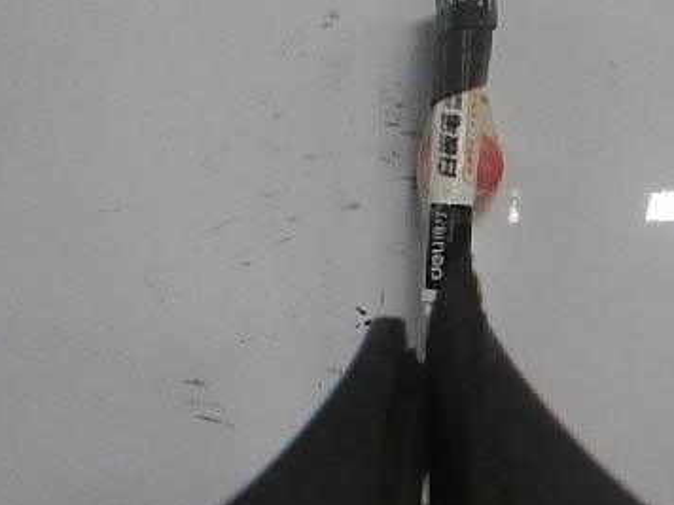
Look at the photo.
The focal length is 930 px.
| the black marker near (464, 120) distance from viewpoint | 25 centimetres. |
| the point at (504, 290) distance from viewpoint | 32 centimetres. |
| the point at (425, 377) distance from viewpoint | 12 centimetres. |
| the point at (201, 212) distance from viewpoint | 33 centimetres. |
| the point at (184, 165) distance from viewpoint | 33 centimetres. |
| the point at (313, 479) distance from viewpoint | 8 centimetres. |
